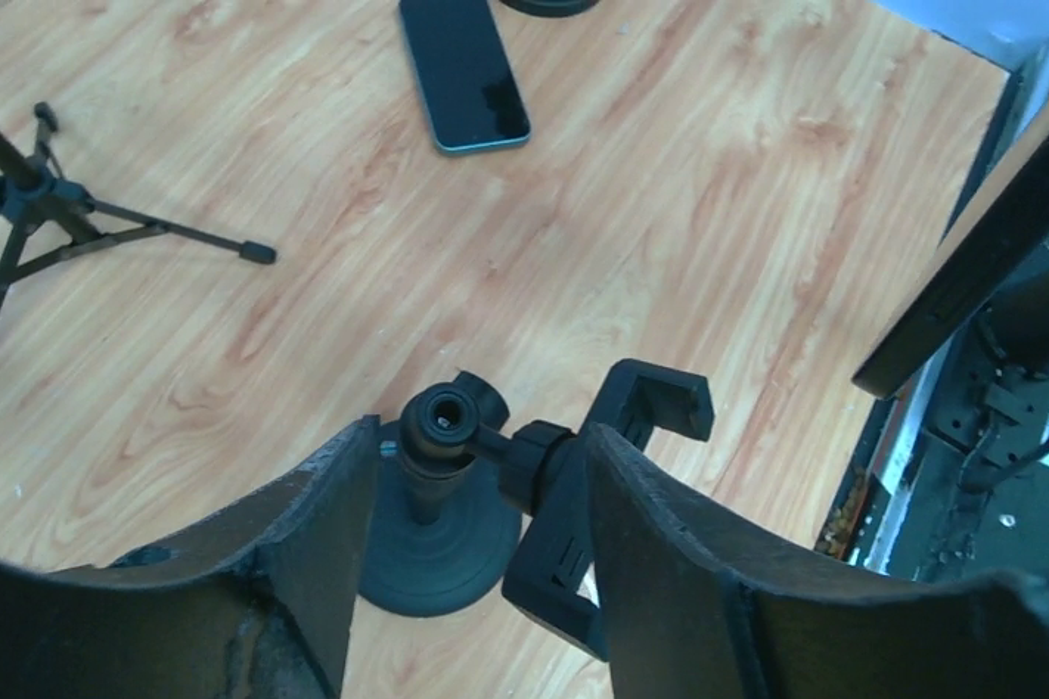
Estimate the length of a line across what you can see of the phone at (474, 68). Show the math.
Actual span ≈ 7.2 cm
Endpoints: (417, 85), (508, 59)
Span in pixels = sqrt((508 - 417)^2 + (85 - 59)^2) = 95 px
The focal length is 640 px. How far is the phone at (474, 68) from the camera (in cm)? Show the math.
Distance = focal length * actual span / span in pixels = 640 * 7.2 / 95 = 48.5 cm
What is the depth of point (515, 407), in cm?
39.8
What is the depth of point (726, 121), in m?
0.486
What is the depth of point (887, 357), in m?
0.112
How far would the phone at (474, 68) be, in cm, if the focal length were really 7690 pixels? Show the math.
Distance = focal length * actual span / span in pixels = 7690 * 7.2 / 95 = 582.8 cm
